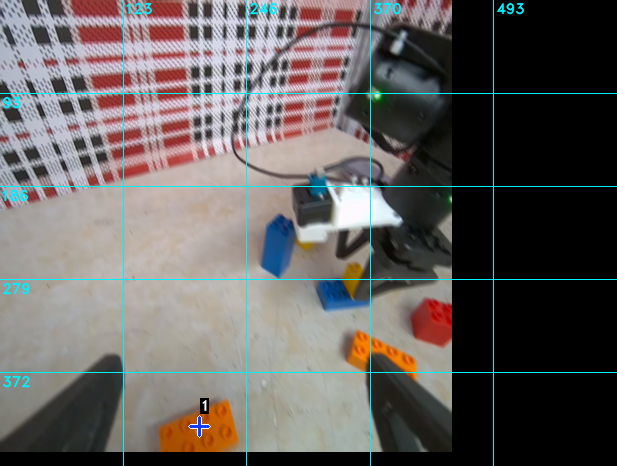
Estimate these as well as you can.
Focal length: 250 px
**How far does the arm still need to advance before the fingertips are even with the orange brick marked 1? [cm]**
6.0 cm

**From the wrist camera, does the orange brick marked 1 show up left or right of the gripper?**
left

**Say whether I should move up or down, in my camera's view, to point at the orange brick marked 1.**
down

